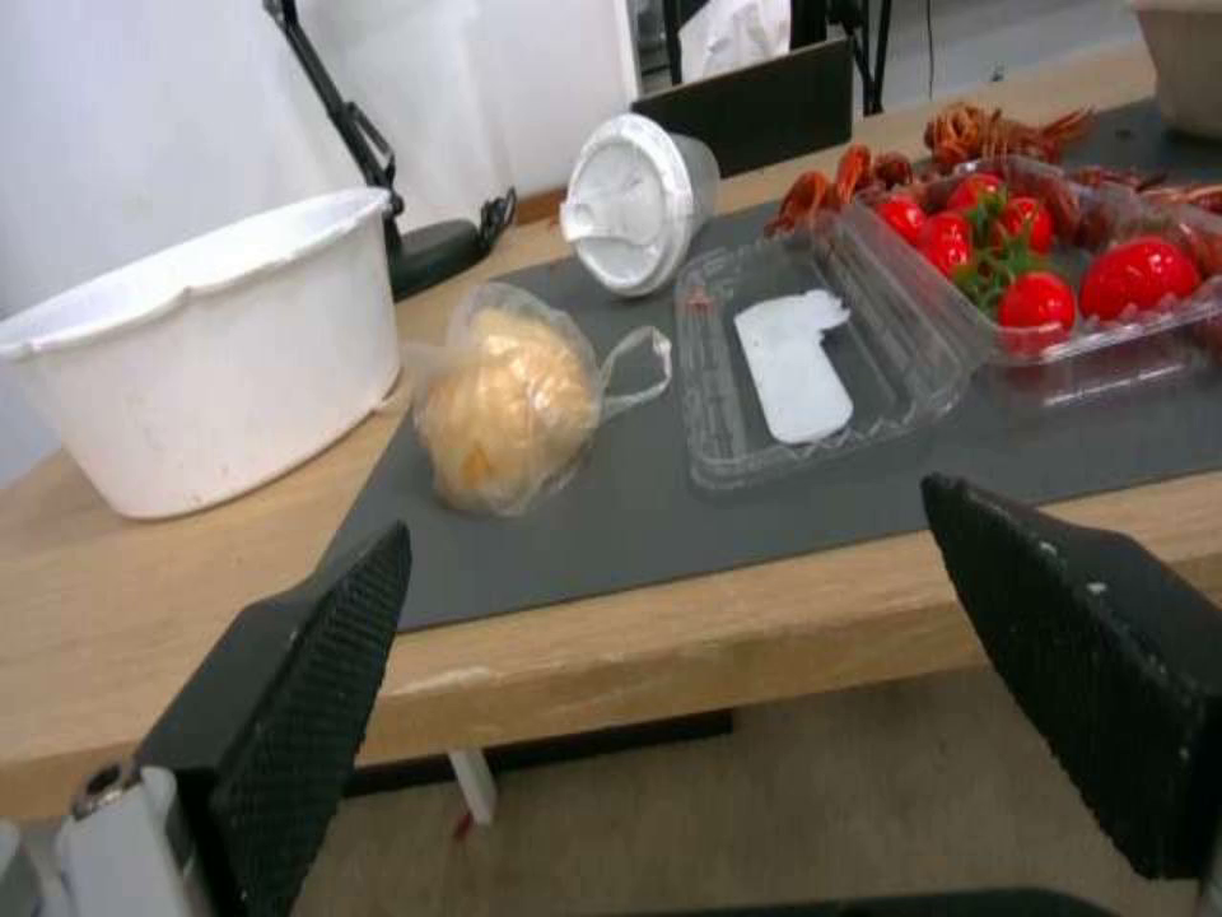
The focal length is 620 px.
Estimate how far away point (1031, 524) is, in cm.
9.1
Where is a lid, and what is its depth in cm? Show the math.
Location: (630, 208)
Endpoints: (570, 183), (692, 226)
Size in pixels = sqrt((692 - 570)**2 + (226 - 183)**2) = 129 px
Physical size ~ 8.8 cm
Distance from the camera = focal length * physical size / size in pixels = 620 * 8.8 / 129 = 42.3 cm
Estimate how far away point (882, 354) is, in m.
0.274
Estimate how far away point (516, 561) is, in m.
0.248
